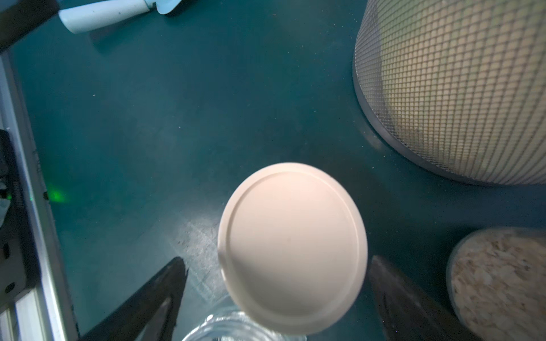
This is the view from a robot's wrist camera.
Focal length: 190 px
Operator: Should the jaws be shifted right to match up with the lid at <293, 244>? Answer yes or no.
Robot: Yes.
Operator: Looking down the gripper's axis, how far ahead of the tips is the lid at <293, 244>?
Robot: 1 cm.
